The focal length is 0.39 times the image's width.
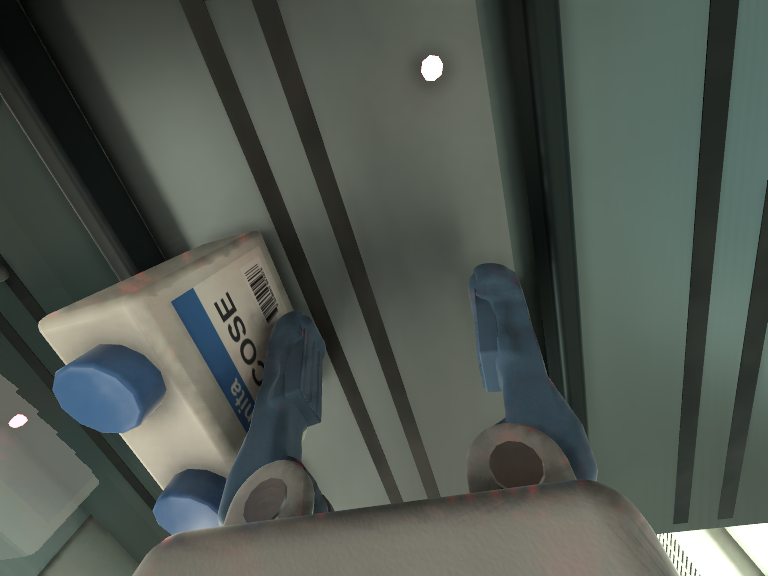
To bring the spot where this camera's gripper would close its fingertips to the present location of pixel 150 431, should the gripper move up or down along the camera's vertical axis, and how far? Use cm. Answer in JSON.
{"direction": "down", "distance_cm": 3.0}

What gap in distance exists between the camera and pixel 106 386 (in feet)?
0.238

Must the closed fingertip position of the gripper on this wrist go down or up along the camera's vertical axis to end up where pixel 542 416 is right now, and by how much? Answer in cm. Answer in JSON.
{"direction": "down", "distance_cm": 1.7}

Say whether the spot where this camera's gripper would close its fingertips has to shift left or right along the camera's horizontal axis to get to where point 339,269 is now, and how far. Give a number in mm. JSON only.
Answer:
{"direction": "left", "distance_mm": 23}

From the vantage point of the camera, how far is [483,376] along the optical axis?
0.088 m

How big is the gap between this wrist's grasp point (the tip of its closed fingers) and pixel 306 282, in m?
0.047

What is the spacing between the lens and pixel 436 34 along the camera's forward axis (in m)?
0.108

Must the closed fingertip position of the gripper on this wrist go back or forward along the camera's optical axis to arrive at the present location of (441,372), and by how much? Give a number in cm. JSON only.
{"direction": "forward", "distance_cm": 4.0}

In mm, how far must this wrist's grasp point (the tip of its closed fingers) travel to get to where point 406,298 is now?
26

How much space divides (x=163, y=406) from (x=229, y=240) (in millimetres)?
63

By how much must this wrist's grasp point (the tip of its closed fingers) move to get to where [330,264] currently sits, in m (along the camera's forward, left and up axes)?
(0.021, 0.027, 0.020)

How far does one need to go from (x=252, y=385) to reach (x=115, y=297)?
0.048m

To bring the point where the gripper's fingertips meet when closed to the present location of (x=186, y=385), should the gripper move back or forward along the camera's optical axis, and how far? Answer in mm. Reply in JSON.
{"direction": "back", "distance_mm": 40}

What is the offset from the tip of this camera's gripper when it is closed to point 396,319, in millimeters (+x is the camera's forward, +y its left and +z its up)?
(29, -3, -6)

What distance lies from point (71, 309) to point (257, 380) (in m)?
0.053

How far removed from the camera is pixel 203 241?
142mm

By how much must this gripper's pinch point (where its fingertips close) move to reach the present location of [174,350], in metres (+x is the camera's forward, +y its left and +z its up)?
(-0.042, 0.056, -0.006)

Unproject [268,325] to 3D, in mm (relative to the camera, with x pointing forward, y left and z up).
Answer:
(126, 45, -15)

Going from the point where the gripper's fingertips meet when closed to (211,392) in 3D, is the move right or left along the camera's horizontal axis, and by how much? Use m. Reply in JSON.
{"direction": "left", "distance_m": 0.051}

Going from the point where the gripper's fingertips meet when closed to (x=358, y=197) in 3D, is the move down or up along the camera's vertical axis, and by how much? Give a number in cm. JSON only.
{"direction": "up", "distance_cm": 4.7}
